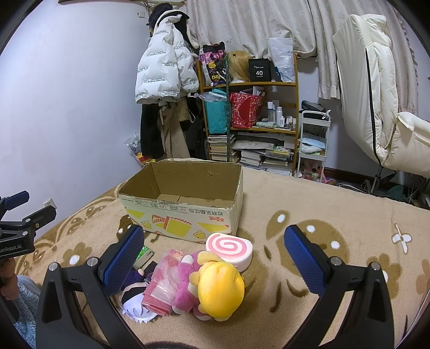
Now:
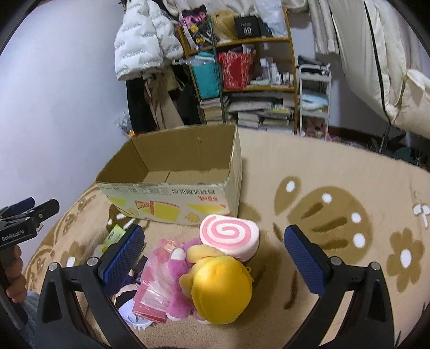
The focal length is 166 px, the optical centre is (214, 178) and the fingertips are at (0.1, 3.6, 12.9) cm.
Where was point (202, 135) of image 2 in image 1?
[213, 170]
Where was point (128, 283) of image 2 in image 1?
[136, 282]
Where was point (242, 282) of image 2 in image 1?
[238, 285]
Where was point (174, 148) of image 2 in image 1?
[187, 178]
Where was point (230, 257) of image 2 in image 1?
[230, 264]
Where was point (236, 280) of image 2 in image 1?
[233, 282]
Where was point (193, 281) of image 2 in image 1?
[200, 278]
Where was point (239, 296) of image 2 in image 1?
[235, 296]
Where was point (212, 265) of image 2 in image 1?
[217, 266]
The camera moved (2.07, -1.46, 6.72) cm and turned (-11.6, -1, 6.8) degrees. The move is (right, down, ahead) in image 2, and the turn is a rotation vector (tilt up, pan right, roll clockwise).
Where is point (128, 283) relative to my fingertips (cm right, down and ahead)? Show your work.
Same point in image 1: (136, 282)
Lens distortion: significant, but it mostly cancels in the depth
Without the rotation = (136, 282) rotated by (11.6, 1, -6.8) degrees = (157, 247)
Shift in y = 247 - 283 = -36 px
Pixels from centre = 247 - 178 = 69 px
Depth = (focal length × move down - pixels from centre × move ahead) / shift = (166 × (-1.46) - 69 × 6.72) / (-36) = (-242.36 - 463.68) / (-36) = -706.04 / (-36) = 19.6 cm
Right of the camera ≈ -13.4 cm
Down from the camera ≈ 16.6 cm
From the fingertips = (right, down, depth) - fingertips = (-13.4, 16.6, 19.6) - (0.1, 3.6, 12.9) = (-13.5, 13.0, 6.7) cm
Between the fingers? no
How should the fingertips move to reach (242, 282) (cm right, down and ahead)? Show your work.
Same point in image 1: (238, 285)
Lens distortion: significant, but it mostly cancels in the depth
Without the rotation = (238, 285) rotated by (11.6, 1, -6.8) degrees = (248, 239)
Shift in y = 239 - 282 = -43 px
Pixels from centre = 239 - 178 = 61 px
Depth = (focal length × move down - pixels from centre × move ahead) / shift = (166 × (-1.46) - 61 × 6.72) / (-43) = (-242.36 - 409.92) / (-43) = -652.28 / (-43) = 15.2 cm
Right of the camera ≈ 3.1 cm
Down from the camera ≈ 11.3 cm
From the fingertips = (right, down, depth) - fingertips = (3.1, 11.3, 15.2) - (0.1, 3.6, 12.9) = (3.0, 7.7, 2.3) cm
Between the fingers? no
